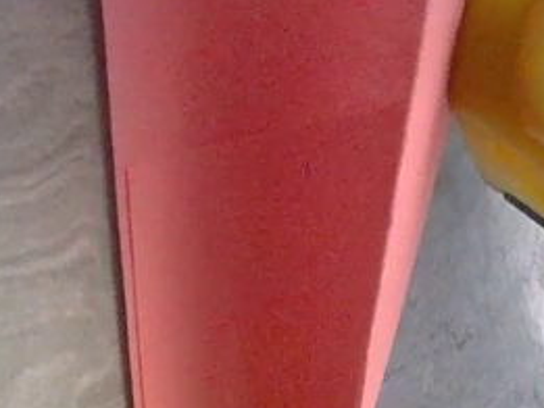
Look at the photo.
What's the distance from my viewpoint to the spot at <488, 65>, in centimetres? 7.6 cm.
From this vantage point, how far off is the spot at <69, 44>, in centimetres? 7.0 cm.
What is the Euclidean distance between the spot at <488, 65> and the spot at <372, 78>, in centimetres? 1.3 cm.
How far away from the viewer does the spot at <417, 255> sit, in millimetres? 149 mm.
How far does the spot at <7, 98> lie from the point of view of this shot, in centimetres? 6.5 cm.
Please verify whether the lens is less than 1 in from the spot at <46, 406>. No.
